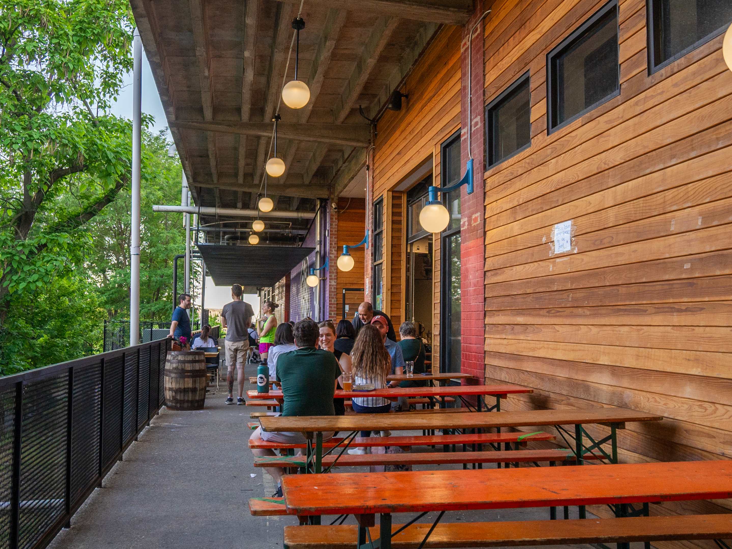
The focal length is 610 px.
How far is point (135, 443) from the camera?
654 cm

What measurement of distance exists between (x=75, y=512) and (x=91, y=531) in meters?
0.34

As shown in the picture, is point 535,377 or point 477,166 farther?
point 477,166

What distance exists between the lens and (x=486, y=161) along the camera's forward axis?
6.50m

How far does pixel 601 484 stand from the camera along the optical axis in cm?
231

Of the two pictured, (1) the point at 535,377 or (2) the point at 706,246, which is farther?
(1) the point at 535,377

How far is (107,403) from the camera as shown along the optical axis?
5.18 meters

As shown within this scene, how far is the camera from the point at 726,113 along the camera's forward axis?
130 inches

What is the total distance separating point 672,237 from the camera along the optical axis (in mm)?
3725

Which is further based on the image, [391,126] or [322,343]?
[391,126]

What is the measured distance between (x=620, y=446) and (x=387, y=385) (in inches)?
96.6

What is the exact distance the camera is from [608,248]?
171 inches

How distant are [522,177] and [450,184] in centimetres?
223

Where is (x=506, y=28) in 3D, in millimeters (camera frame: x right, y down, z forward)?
(1383, -2444, 6130)

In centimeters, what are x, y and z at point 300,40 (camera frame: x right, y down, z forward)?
(-90, -318, 825)

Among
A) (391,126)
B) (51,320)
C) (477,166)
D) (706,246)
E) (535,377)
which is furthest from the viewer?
(51,320)

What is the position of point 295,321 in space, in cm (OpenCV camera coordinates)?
(-296, 195, 2520)

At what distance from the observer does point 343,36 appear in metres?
8.22

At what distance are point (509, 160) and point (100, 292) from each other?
103ft

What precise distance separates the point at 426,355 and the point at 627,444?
18.1 feet

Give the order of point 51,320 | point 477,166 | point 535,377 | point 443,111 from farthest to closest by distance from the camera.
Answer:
point 51,320
point 443,111
point 477,166
point 535,377

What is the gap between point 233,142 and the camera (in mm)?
13347

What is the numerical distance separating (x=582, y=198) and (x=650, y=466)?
8.23ft
